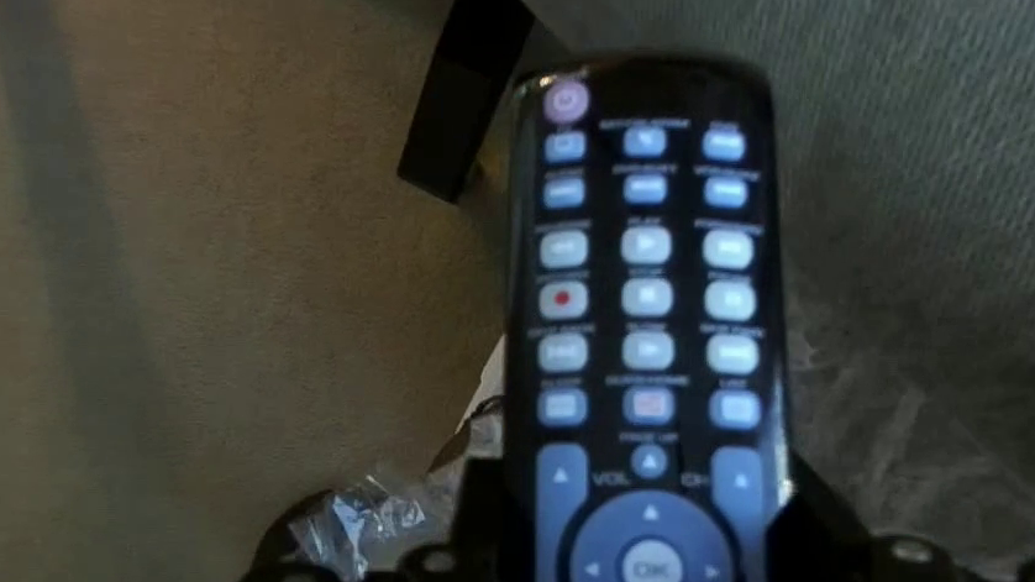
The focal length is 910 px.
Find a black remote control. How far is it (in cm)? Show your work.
Pixel: (646, 337)
Opposite edges: (507, 383), (784, 383)
Size in the image = 784 - 507 = 277 px
Real size ≈ 4.6 cm
Depth = focal length × real size / size in the image = 910 × 4.6 / 277 = 15.1 cm
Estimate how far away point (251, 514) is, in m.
1.246
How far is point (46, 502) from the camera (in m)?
1.399
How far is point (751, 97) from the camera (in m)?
0.158
